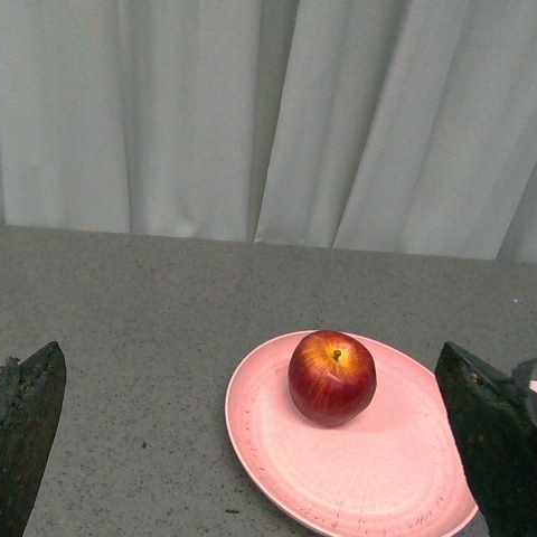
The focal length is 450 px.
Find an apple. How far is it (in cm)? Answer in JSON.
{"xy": [331, 368], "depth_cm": 38.6}
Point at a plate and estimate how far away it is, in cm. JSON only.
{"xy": [383, 474], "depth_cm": 37.6}
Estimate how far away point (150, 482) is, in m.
0.366
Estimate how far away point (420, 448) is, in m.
0.399
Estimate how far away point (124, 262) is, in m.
0.648
